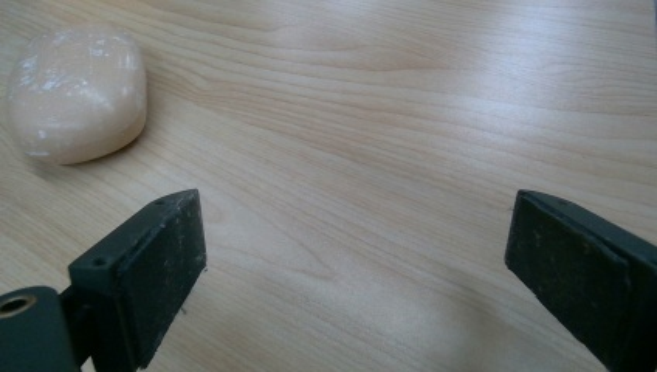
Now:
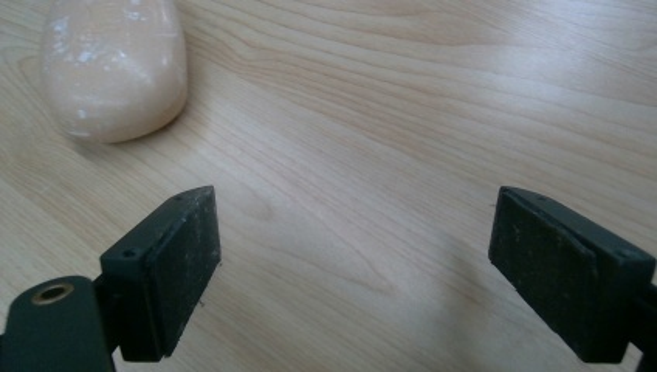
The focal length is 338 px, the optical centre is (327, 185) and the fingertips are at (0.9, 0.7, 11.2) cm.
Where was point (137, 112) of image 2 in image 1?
[96, 132]
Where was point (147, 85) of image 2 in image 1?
[106, 107]
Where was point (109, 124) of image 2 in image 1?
[68, 143]
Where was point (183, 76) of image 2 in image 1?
[142, 102]
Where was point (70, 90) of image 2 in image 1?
[32, 114]
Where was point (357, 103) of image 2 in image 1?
[301, 119]
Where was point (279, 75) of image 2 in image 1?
[233, 101]
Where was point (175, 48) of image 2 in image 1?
[136, 78]
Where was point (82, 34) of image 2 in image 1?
[49, 68]
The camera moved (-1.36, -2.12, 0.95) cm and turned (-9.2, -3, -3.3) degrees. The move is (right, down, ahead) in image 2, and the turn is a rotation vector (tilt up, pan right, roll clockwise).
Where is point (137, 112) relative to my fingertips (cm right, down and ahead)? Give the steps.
Same point in image 1: (96, 132)
Lens distortion: small
With the camera's turn undone = (96, 132) rotated by (9.2, 3, 3.3) degrees = (117, 64)
Parallax in y = 64 - 112 = -48 px
Pixels from centre = 64 - 185 = -121 px
Depth = (focal length × move down - pixels from centre × move ahead) / parallax = (338 × (-2.12) - (-121) × 0.95) / (-48) = (-716.56 - (-114.95)) / (-48) = -601.61 / (-48) = 12.5 cm
Right of the camera = (x - centre x) × depth / focal length = (137 - 327) × 12.5 / 338 = -7.0 cm
Down from the camera = (y - centre y) × depth / focal length = (112 - 185) × 12.5 / 338 = -2.7 cm
From the fingertips = (right, down, depth) - fingertips = (-7.0, -2.7, 12.5) - (0.9, 0.7, 11.2) = (-7.9, -3.4, 1.3) cm
Would the fingertips close on that exact spot? no
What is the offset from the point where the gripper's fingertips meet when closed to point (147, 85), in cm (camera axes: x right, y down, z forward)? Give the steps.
Same point in image 1: (106, 107)
Lens distortion: small
With the camera's turn undone = (106, 107) rotated by (9.2, 3, 3.3) degrees = (126, 38)
Parallax in y = 38 - 85 = -47 px
Pixels from centre = 38 - 185 = -147 px
Depth = (focal length × move down - pixels from centre × move ahead) / parallax = (338 × (-2.12) - (-147) × 0.95) / (-47) = (-716.56 - (-139.65)) / (-47) = -576.91 / (-47) = 12.3 cm
Right of the camera = (x - centre x) × depth / focal length = (147 - 327) × 12.3 / 338 = -6.6 cm
Down from the camera = (y - centre y) × depth / focal length = (85 - 185) × 12.3 / 338 = -3.6 cm
From the fingertips = (right, down, depth) - fingertips = (-6.6, -3.6, 12.3) - (0.9, 0.7, 11.2) = (-7.5, -4.3, 1.1) cm
Would the fingertips close on that exact spot? no
